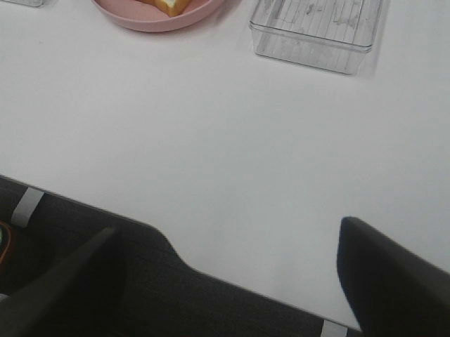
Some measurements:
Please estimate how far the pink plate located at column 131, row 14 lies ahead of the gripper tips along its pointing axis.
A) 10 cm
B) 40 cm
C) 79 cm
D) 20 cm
B
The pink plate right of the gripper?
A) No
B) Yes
A
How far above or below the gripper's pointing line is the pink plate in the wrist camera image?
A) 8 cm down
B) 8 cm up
B
